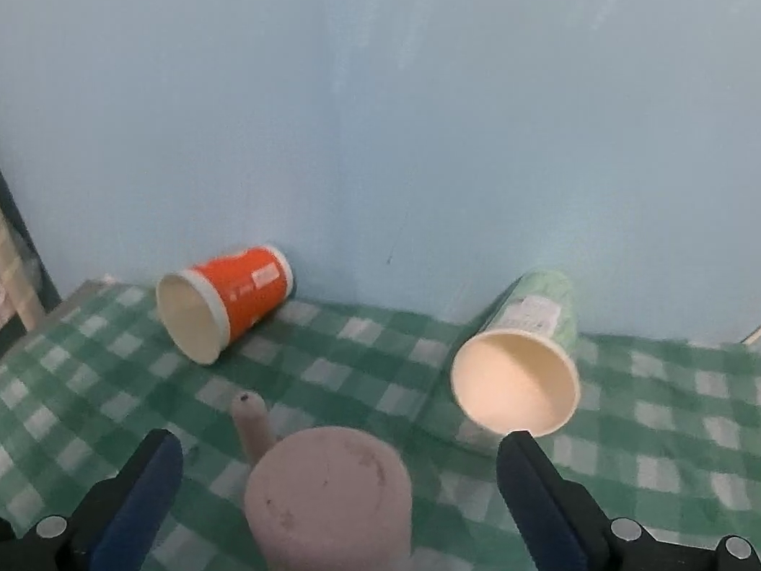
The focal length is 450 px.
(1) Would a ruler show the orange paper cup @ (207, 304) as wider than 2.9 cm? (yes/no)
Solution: Yes.
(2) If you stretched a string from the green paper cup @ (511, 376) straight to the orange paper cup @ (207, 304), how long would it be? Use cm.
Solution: 24.5 cm.
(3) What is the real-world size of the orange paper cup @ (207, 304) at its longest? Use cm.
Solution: 12.7 cm.
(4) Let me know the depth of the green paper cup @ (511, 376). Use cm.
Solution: 33.0 cm.
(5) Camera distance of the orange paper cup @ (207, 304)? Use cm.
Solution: 33.7 cm.
